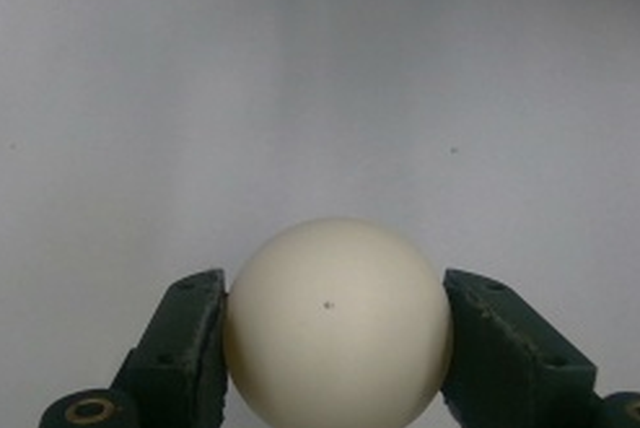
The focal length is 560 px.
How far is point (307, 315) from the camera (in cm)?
7.3
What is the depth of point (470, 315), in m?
0.078
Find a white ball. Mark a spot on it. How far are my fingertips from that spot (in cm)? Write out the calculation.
Where the fingertips would meet: pixel (336, 312), depth ≈ 11.2 cm
White ball: pixel (340, 322), depth ≈ 7.2 cm
Ahead = object depth − fingertip depth = 7.2 − 11.2 = -4.0 cm
Right of the fingertips ≈ -0.3 cm
Down from the fingertips ≈ -0.1 cm
Straight-line distance = √(ahead² + right² + down²) = √((-4.0)² + (-0.3)² + (-0.1)²) = 4.0 cm
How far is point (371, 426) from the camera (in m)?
0.075
